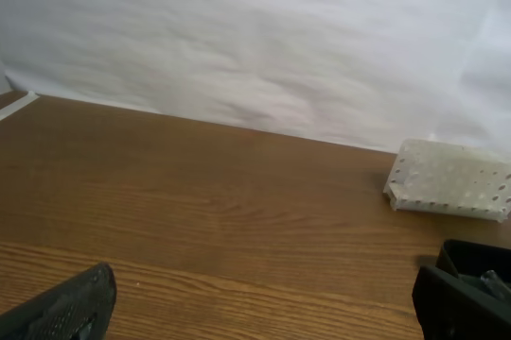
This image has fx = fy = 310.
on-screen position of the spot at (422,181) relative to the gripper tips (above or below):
Above.
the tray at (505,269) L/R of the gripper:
Right.
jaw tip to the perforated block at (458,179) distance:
0.448 metres.
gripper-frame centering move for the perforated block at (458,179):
Right by 0.263 metres, down by 0.135 metres.
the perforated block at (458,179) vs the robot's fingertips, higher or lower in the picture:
Higher.
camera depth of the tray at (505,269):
0.337 metres.
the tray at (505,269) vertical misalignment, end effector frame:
Down by 0.175 metres.
